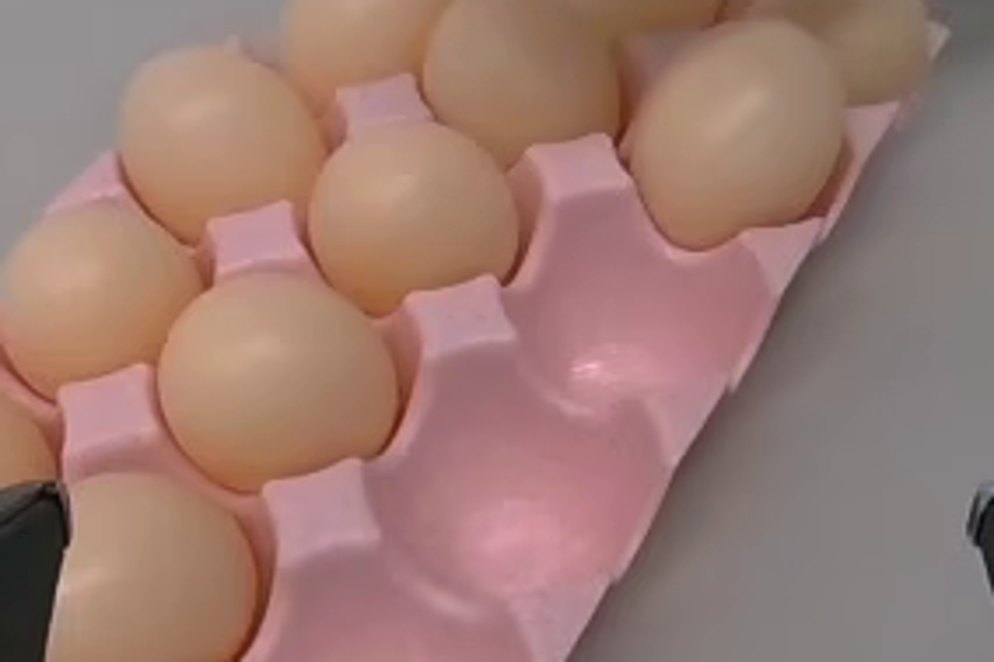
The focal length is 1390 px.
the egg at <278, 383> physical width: 3.8cm
